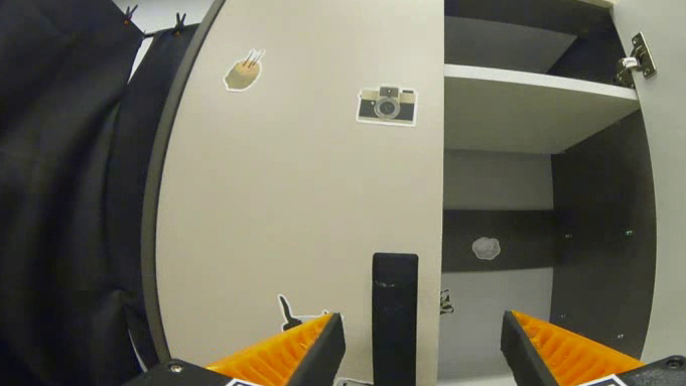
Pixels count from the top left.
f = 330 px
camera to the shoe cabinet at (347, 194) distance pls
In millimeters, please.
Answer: 259 millimeters
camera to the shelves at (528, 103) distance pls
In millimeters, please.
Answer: 296 millimeters
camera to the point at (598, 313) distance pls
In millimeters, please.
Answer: 326 millimeters
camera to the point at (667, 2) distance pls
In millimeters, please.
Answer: 139 millimeters
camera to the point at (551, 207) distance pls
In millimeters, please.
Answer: 510 millimeters
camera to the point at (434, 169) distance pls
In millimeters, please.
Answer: 252 millimeters
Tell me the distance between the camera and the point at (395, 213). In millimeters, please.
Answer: 252 millimeters
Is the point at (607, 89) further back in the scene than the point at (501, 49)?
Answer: No
